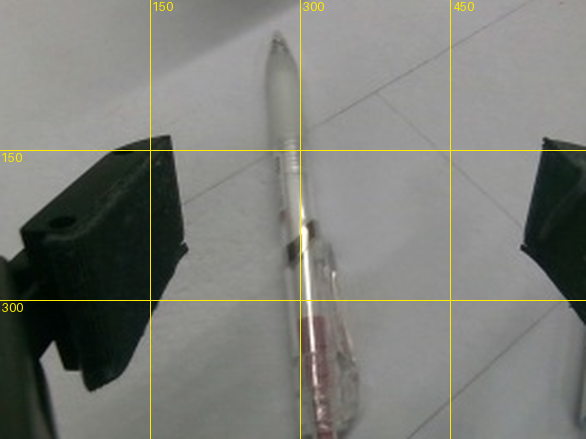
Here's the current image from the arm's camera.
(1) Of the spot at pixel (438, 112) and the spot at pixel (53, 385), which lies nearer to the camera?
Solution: the spot at pixel (53, 385)
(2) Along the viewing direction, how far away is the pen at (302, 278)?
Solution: 13.6 centimeters
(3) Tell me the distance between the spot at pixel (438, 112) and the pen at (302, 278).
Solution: 7.8 centimeters
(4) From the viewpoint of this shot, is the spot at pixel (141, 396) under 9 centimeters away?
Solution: no
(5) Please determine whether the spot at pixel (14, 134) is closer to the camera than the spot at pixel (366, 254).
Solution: no
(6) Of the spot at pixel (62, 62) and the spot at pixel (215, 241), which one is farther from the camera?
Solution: the spot at pixel (62, 62)
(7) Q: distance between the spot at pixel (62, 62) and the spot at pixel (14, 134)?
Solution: 3.6 centimeters
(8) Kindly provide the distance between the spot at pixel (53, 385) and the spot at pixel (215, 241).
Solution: 5.8 centimeters
